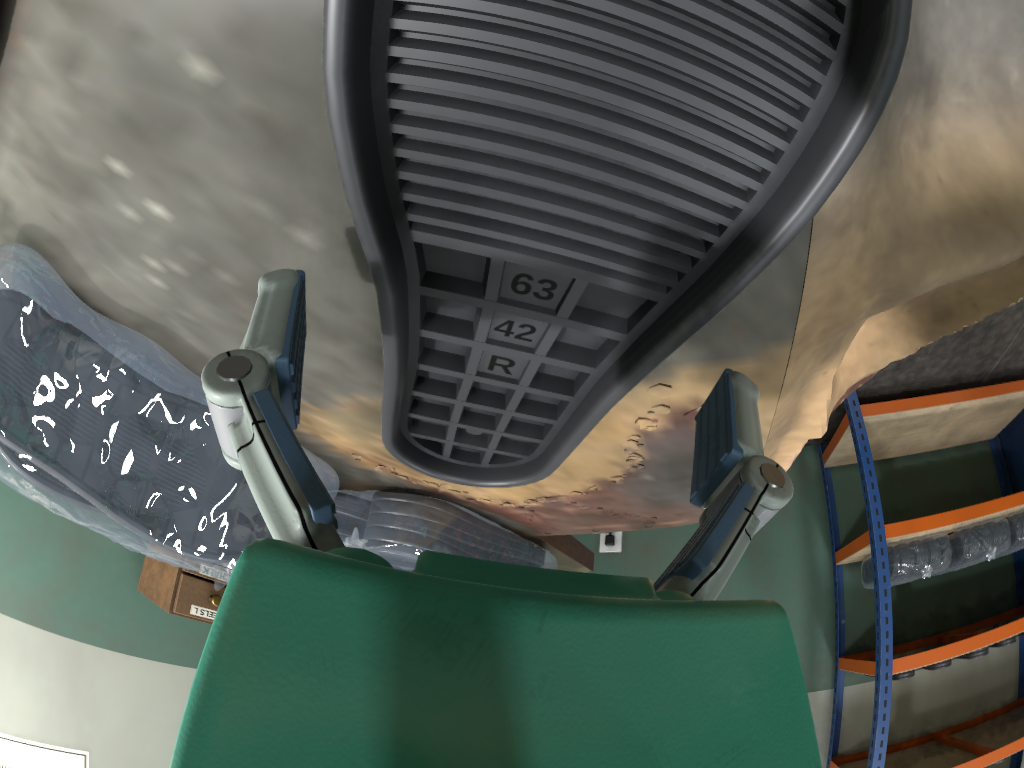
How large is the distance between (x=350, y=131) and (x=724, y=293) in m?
0.090

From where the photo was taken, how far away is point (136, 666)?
19.10 inches

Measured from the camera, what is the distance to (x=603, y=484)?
291mm

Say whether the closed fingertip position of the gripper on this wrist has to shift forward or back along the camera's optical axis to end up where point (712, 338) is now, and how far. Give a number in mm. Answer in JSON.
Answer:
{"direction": "forward", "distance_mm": 21}

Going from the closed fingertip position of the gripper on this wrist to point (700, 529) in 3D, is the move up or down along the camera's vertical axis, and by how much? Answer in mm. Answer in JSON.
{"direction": "down", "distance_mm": 44}

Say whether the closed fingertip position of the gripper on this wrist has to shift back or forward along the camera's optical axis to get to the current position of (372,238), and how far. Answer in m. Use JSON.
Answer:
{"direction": "back", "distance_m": 0.033}

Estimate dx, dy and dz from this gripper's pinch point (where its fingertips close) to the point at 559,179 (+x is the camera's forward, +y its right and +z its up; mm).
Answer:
(-39, 8, 34)

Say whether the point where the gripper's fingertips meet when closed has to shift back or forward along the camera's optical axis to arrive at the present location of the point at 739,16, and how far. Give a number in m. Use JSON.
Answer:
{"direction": "back", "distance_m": 0.075}

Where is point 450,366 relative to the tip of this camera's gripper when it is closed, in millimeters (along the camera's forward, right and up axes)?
(26, -23, -4)

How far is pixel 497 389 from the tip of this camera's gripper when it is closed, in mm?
47

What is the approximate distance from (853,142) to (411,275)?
0.110m

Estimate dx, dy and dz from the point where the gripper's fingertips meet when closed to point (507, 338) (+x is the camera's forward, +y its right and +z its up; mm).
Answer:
(11, -3, 4)

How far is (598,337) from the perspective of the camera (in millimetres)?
138

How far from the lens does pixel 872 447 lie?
117.4 cm

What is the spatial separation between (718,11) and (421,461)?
20.8 centimetres

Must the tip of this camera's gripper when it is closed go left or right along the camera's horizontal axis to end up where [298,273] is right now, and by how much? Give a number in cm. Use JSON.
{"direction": "left", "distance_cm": 6.1}

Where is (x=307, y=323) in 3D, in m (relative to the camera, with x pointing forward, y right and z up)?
(0.169, -0.085, 0.025)

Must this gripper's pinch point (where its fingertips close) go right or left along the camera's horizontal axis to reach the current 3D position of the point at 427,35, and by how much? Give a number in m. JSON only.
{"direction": "left", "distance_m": 0.018}

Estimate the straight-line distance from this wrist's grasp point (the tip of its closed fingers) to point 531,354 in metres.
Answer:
0.014

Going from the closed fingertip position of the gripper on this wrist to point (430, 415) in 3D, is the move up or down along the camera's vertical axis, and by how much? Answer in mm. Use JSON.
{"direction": "down", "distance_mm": 24}
